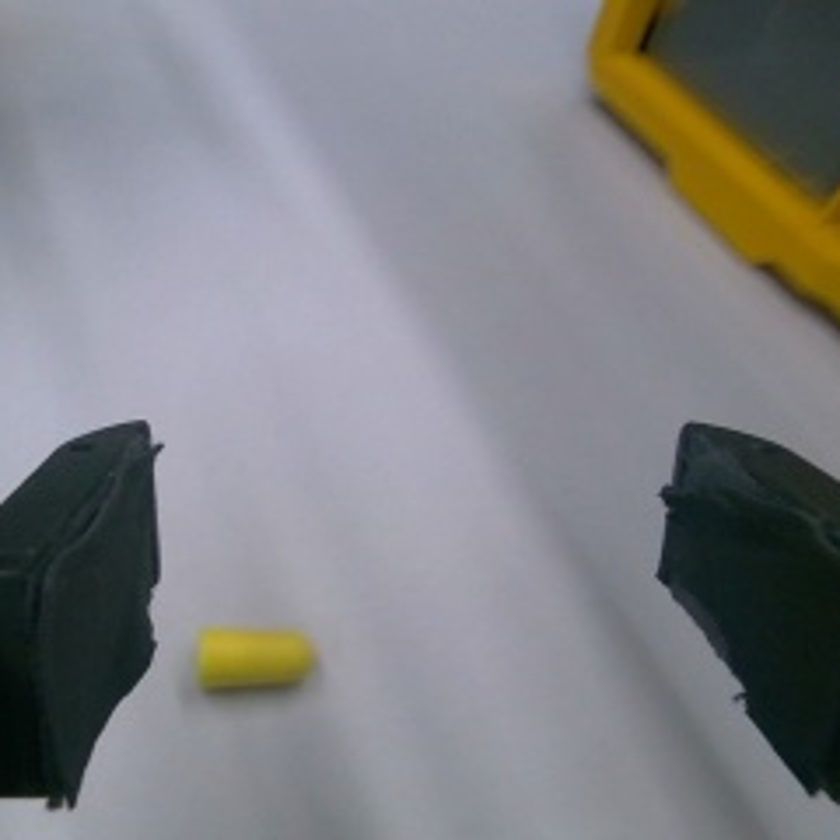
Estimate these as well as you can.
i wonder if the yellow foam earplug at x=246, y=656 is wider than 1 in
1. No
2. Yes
1
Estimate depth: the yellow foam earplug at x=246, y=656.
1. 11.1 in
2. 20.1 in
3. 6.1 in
3
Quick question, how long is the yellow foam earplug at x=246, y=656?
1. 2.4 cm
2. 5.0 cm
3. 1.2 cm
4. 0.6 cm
1
